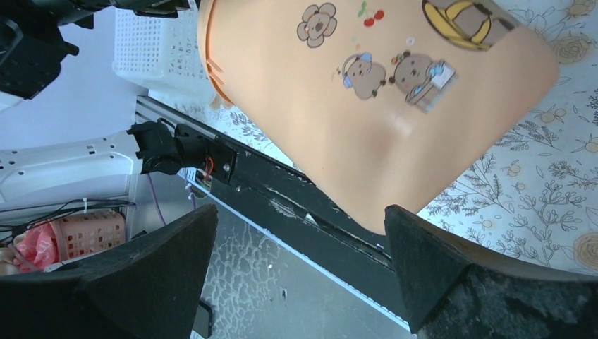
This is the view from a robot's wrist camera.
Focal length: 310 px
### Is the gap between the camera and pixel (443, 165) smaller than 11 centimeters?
No.

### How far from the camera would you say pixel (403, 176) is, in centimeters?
The camera is 20.1 centimeters from pixel (403, 176).

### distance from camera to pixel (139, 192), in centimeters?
About 82.8 centimeters.

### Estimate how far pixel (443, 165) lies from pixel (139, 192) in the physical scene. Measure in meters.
Straight line: 0.832 meters.

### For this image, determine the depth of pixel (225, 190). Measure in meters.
About 0.615 meters.

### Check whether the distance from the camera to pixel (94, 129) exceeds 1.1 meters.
No.

